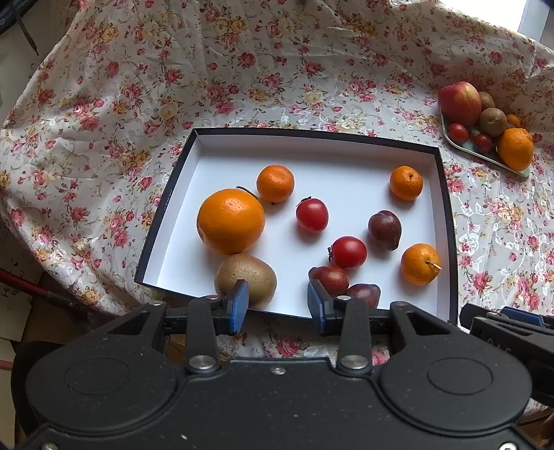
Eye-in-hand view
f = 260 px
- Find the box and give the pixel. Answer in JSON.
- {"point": [312, 137]}
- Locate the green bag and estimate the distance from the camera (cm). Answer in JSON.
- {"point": null, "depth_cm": null}
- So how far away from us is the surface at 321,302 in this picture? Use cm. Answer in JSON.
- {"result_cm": 10.9}
